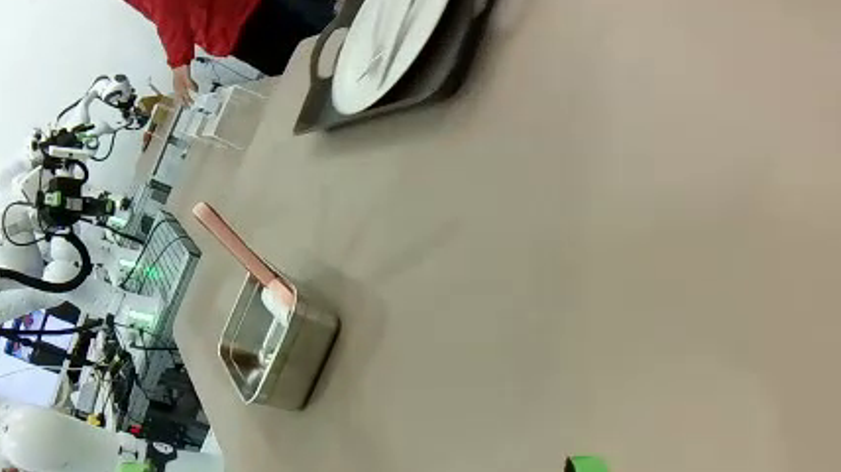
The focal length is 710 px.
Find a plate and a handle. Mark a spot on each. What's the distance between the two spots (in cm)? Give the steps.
Plate: at (360, 81), depth ≈ 85.1 cm
Handle: at (203, 211), depth ≈ 68.9 cm
Gap in the image plane ≈ 23.4 cm
Depth gap = 85.1 - 68.9 = 16.2 cm
Total distance = √(gap in the image plane² + depth gap²) = √(23.4² + 16.2²) = 28.5 cm
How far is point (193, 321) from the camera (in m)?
1.17
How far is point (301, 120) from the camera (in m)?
1.01
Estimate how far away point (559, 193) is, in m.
0.48
